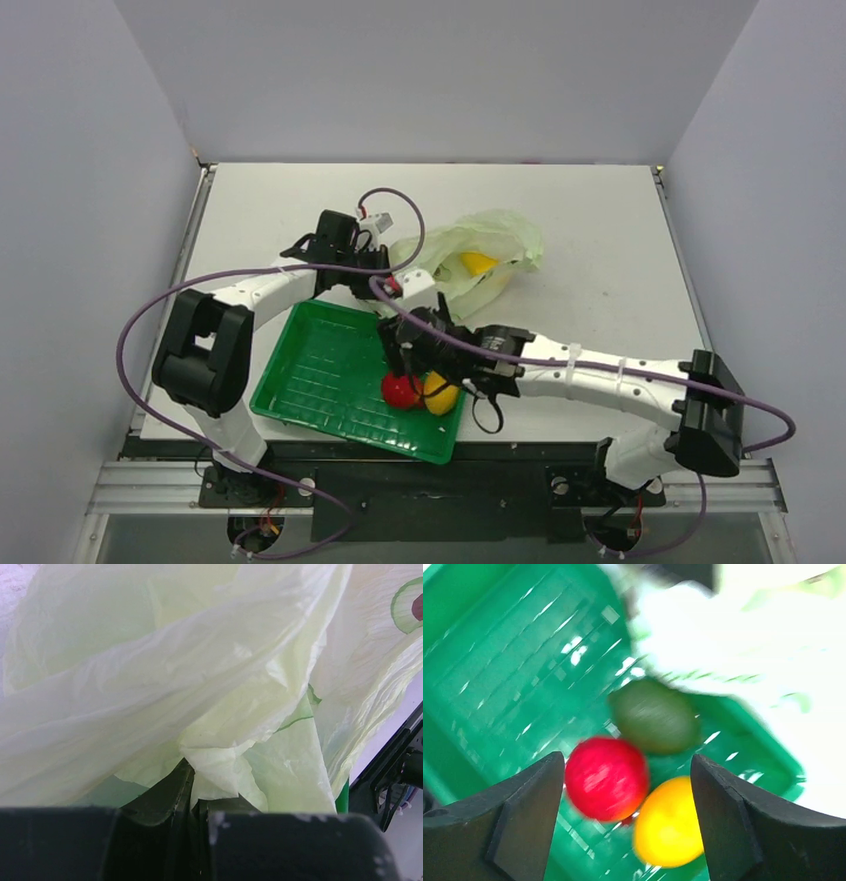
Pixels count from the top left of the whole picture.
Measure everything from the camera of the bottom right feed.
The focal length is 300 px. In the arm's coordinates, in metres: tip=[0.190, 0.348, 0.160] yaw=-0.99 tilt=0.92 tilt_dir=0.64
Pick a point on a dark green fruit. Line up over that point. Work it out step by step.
Dark green fruit: pixel (654, 716)
Where the gripper would land: (639, 749)
Error right in the image ~ 0.014 m
Error up in the image ~ 0.027 m
Image right, in the arm's axes = (cos(yaw), sin(yaw)) = (cos(-0.99), sin(-0.99)) = (0.549, -0.836)
Image up, in the arm's axes = (-sin(yaw), cos(yaw)) = (0.836, 0.549)
Move = error right * image right + error up * image up = 0.014 * (0.549, -0.836) + 0.027 * (0.836, 0.549) = (0.030, 0.003) m
Goal = tip + move = (0.190, 0.348) + (0.030, 0.003) = (0.220, 0.351) m
Distance to move = sqrt(0.030**2 + 0.003**2) = 0.030 m
Lined up already (within 0.02 m)? 0.030 >= 0.02, so no
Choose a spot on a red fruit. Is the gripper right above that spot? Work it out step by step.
Red fruit: pixel (607, 779)
Where the gripper would land: (639, 749)
Error right in the image ~ -0.025 m
Error up in the image ~ -0.025 m
Image right, in the arm's axes = (cos(yaw), sin(yaw)) = (cos(-0.99), sin(-0.99)) = (0.549, -0.836)
Image up, in the arm's axes = (-sin(yaw), cos(yaw)) = (0.836, 0.549)
Move = error right * image right + error up * image up = -0.025 * (0.549, -0.836) + (-0.025) * (0.836, 0.549) = (-0.035, 0.007) m
Goal = tip + move = (0.190, 0.348) + (-0.035, 0.007) = (0.155, 0.355) m
Distance to move = sqrt((-0.035)**2 + 0.007**2) = 0.036 m
Lined up (within 0.02 m)? 0.036 >= 0.02, so no
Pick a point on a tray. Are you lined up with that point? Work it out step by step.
Tray: pixel (501, 674)
Where the gripper would land: (639, 749)
Error right in the image ~ -0.151 m
Error up in the image ~ 0.078 m
Image right, in the arm's axes = (cos(yaw), sin(yaw)) = (cos(-0.99), sin(-0.99)) = (0.549, -0.836)
Image up, in the arm's axes = (-sin(yaw), cos(yaw)) = (0.836, 0.549)
Move = error right * image right + error up * image up = -0.151 * (0.549, -0.836) + 0.078 * (0.836, 0.549) = (-0.018, 0.169) m
Goal = tip + move = (0.190, 0.348) + (-0.018, 0.169) = (0.172, 0.517) m
Distance to move = sqrt((-0.018)**2 + 0.169**2) = 0.170 m
Lined up (within 0.02 m)? 0.170 >= 0.02, so no
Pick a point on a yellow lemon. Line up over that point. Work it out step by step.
Yellow lemon: pixel (668, 822)
Where the gripper would land: (639, 749)
Error right in the image ~ 0.025 m
Error up in the image ~ -0.061 m
Image right, in the arm's axes = (cos(yaw), sin(yaw)) = (cos(-0.99), sin(-0.99)) = (0.549, -0.836)
Image up, in the arm's axes = (-sin(yaw), cos(yaw)) = (0.836, 0.549)
Move = error right * image right + error up * image up = 0.025 * (0.549, -0.836) + (-0.061) * (0.836, 0.549) = (-0.037, -0.054) m
Goal = tip + move = (0.190, 0.348) + (-0.037, -0.054) = (0.153, 0.294) m
Distance to move = sqrt((-0.037)**2 + (-0.054)**2) = 0.065 m
Lined up already (within 0.02 m)? 0.065 >= 0.02, so no
